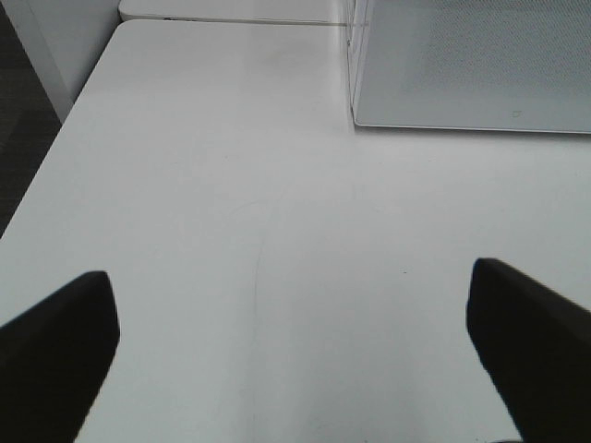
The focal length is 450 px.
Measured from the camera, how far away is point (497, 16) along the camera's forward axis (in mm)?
425

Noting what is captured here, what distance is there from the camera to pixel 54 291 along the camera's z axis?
1.336 feet

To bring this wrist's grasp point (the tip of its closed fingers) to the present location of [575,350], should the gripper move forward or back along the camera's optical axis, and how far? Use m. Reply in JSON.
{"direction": "back", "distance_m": 0.039}

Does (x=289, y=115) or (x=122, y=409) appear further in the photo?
(x=289, y=115)

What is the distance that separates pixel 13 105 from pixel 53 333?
2110 millimetres

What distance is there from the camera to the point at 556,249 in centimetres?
44.0

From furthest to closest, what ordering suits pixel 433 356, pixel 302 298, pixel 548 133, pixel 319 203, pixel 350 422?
pixel 548 133, pixel 319 203, pixel 302 298, pixel 433 356, pixel 350 422

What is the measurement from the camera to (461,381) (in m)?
0.360

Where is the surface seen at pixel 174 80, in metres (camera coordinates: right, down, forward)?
(-0.158, -0.161, 0.611)

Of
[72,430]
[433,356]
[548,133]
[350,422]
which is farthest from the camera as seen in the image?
[548,133]

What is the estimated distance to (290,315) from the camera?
39.4cm

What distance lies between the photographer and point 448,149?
527 mm

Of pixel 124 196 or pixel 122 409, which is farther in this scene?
pixel 124 196

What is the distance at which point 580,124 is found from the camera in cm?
51.4

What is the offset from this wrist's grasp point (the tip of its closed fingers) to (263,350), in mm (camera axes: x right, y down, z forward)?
(-25, 90, 253)

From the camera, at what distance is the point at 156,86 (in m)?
0.603

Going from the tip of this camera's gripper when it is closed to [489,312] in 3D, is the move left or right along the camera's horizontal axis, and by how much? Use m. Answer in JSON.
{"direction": "right", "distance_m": 0.048}

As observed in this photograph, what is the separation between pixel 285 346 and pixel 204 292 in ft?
0.290

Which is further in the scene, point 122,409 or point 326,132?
point 326,132

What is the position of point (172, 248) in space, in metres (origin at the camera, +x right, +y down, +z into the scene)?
(-0.116, 0.045, 0.437)

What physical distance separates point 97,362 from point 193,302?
0.297 meters

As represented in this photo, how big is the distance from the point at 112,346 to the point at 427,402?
11.72 inches

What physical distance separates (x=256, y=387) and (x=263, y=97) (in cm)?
36.5

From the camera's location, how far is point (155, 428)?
336 mm

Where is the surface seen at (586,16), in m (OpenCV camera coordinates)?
(0.268, -0.170, 0.420)

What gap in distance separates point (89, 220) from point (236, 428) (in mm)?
252

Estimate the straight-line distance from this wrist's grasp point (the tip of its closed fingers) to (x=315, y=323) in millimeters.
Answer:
279
